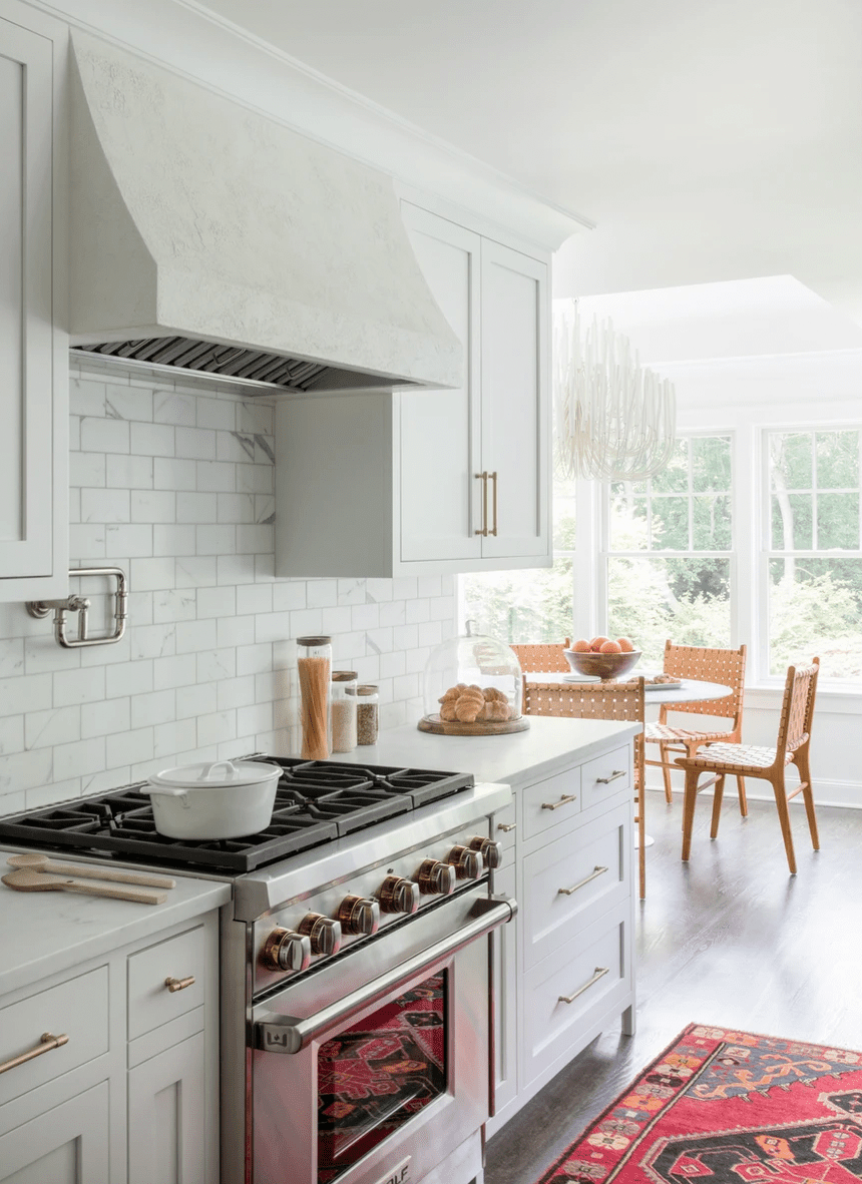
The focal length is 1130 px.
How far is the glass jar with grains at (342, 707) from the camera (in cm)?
303.9
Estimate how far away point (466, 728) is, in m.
3.324
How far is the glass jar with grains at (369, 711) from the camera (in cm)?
317.5
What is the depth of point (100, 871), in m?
1.858
